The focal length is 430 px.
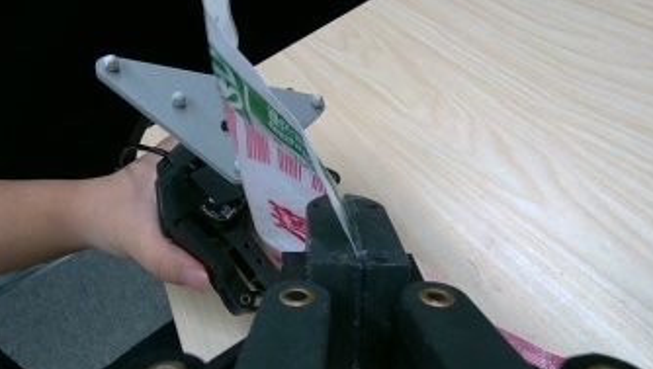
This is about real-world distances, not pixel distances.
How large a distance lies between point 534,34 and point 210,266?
1.043 ft

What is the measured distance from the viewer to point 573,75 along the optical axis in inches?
12.56

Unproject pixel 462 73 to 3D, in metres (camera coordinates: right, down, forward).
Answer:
(0.109, -0.090, 0.354)

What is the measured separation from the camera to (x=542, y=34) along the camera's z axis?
0.356 metres

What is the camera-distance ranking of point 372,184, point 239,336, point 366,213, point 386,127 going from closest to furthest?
point 366,213, point 239,336, point 372,184, point 386,127

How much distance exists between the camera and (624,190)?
25.3 centimetres

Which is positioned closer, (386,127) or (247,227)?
(247,227)

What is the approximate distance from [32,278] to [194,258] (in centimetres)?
140.8

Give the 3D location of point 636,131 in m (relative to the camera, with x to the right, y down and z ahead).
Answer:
(0.193, -0.033, 0.275)

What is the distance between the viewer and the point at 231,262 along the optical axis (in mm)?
210

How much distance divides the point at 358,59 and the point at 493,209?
0.671 ft

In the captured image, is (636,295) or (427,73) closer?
(636,295)

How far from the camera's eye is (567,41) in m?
0.343

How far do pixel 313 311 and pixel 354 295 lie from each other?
0.048ft

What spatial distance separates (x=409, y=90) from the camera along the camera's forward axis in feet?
1.176

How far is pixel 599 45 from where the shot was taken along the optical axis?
330 mm

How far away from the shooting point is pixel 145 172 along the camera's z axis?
247 mm
